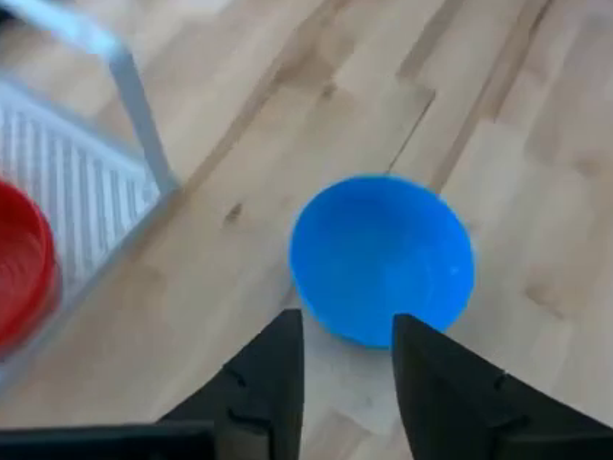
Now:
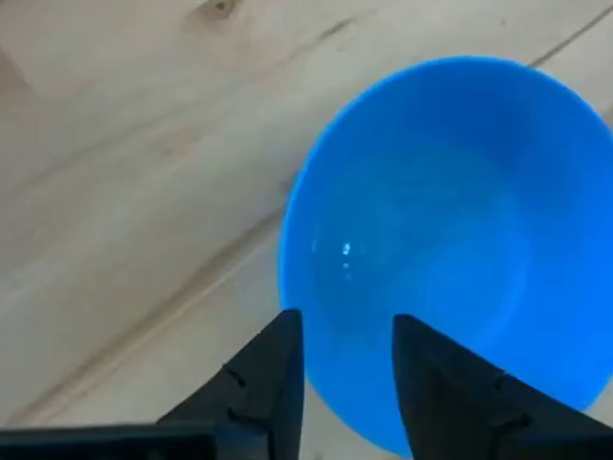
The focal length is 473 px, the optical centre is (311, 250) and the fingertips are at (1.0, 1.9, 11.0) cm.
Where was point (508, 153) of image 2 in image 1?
[390, 217]
